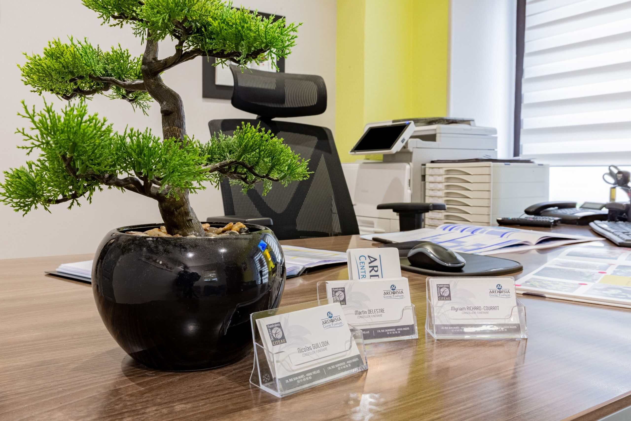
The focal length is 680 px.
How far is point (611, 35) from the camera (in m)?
2.54
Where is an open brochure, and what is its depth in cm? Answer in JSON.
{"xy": [292, 263], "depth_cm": 101.5}
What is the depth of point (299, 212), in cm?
179.3
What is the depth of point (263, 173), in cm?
64.1
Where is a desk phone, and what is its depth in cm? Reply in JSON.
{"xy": [569, 211], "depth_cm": 178.2}
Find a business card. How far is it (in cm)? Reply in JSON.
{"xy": [308, 346], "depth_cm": 58.4}
